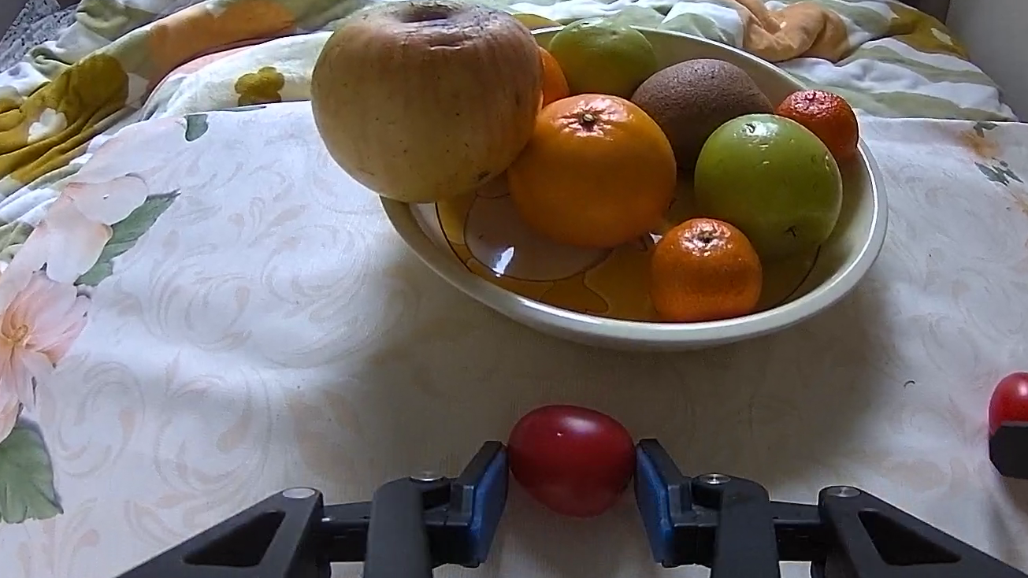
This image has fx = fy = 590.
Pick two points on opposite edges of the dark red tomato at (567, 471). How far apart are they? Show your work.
Actual span ≈ 2.8 cm
Opposite edges: (557, 512), (583, 407)
Apparent span = √((583 - 557)² + (512 - 407)²) = 108 px
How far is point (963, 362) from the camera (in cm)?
19.2
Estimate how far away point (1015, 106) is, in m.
0.808
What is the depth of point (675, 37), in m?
0.266
